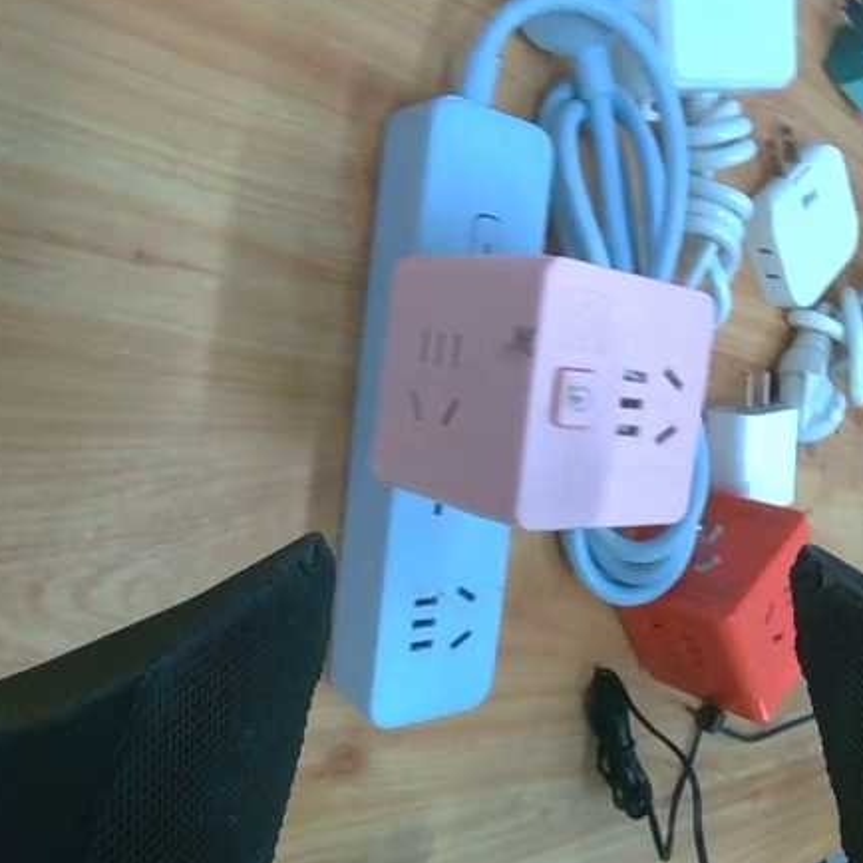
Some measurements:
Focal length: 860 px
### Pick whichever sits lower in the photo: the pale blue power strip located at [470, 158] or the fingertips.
the fingertips

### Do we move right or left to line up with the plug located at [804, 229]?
right

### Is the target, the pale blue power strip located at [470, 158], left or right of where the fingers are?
left

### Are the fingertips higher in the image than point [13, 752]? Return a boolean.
true

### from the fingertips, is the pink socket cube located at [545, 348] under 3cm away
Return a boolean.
false

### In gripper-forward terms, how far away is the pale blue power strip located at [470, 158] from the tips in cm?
12.1cm

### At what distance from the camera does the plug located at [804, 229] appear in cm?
37.3cm

